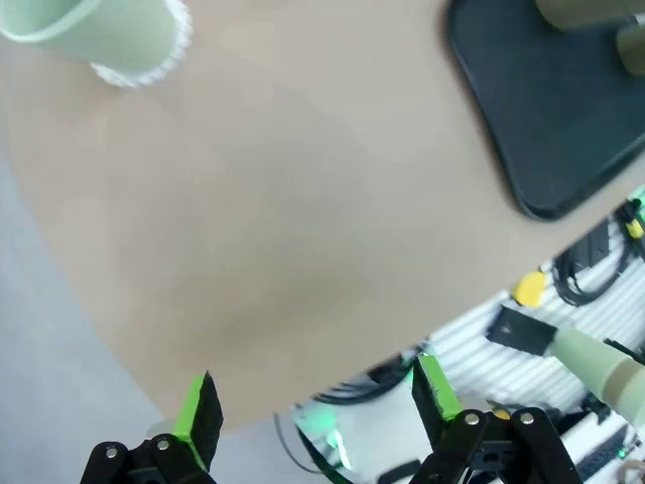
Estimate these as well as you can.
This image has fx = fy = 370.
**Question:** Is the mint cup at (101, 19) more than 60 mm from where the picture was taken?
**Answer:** yes

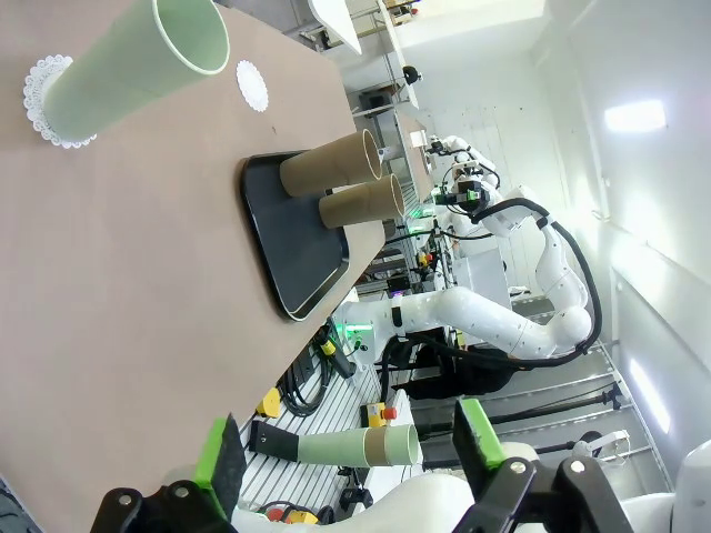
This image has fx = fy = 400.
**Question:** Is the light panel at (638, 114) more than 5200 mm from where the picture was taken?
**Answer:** no

